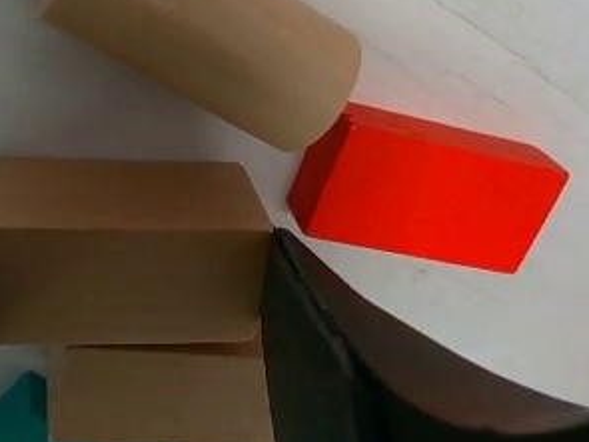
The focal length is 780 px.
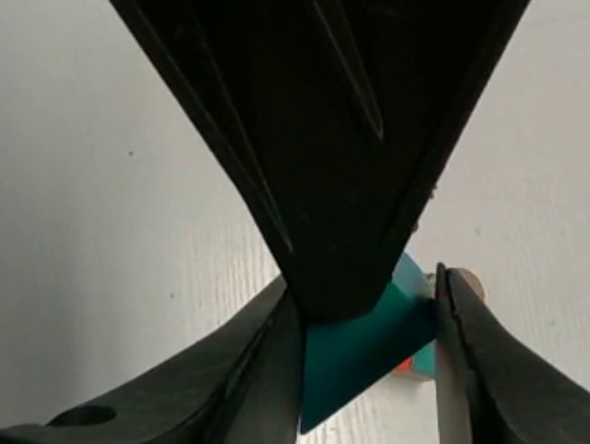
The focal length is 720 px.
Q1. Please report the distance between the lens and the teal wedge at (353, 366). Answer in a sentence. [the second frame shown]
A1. It's roughly 13.5 cm from the lens.

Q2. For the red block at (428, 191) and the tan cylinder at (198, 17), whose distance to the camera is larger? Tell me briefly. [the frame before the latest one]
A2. The red block, I'd say.

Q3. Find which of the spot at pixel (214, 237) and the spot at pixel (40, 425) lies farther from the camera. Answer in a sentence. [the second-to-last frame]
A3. The more distant is the spot at pixel (40, 425).

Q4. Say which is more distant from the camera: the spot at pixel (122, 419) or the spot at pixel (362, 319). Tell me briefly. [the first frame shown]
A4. The spot at pixel (122, 419).

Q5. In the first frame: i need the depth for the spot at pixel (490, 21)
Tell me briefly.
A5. Looks like 15.6 cm.

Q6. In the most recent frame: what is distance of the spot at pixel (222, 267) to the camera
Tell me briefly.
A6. Around 38.0 cm.

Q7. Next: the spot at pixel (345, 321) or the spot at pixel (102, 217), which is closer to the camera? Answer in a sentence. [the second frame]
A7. That would be the spot at pixel (345, 321).

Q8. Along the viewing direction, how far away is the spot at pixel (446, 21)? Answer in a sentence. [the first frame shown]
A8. It's 15.4 cm away.

